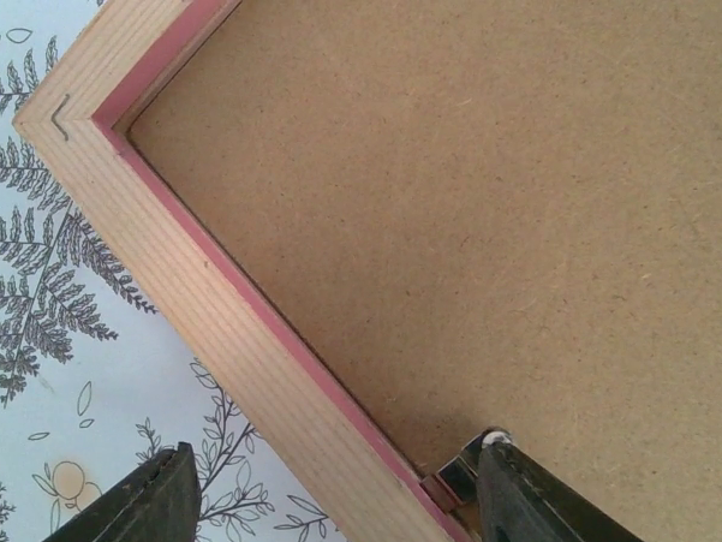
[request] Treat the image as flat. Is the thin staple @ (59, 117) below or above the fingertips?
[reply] above
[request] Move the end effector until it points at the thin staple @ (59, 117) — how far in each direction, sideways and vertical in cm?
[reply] left by 6.1 cm; up by 5.7 cm
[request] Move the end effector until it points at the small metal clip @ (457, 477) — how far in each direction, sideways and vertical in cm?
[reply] right by 2.3 cm; down by 0.3 cm
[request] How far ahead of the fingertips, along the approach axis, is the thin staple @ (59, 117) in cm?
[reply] 4.6 cm
